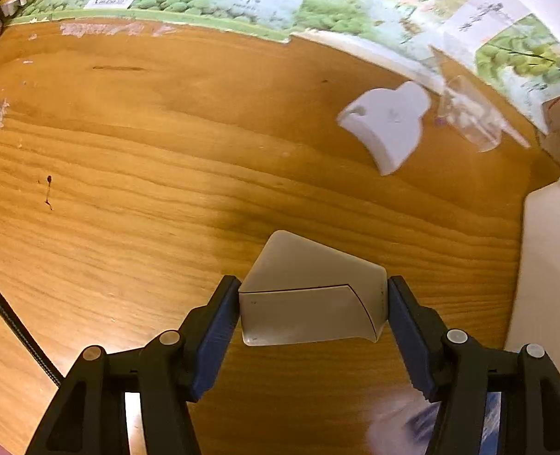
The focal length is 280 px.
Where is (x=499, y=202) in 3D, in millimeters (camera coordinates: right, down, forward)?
(213, -22, 216)

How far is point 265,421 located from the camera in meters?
0.161

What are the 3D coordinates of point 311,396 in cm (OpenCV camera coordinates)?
(1.8, 11.6, 16.8)

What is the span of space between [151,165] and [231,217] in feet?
0.205

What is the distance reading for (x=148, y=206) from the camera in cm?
16.3

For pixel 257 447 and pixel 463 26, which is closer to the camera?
pixel 257 447

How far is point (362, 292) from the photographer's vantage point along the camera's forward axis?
0.104 metres

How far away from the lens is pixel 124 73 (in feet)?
0.544

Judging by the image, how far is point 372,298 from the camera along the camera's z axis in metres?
0.104

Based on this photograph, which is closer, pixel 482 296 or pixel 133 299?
pixel 133 299

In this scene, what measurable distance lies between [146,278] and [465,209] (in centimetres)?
24.9

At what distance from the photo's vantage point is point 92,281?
0.496ft

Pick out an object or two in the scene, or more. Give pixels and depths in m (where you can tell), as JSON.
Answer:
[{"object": "small clear container", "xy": [467, 116]}, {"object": "wooden desk", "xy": [148, 177], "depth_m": 0.164}, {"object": "white wedge-shaped box", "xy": [310, 298], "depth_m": 0.103}]

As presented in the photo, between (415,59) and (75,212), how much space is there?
30.9cm

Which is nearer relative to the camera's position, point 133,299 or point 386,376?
point 133,299

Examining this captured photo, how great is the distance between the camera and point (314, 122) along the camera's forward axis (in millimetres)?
187

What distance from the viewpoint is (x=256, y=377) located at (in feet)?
0.537

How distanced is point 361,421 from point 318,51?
0.291m
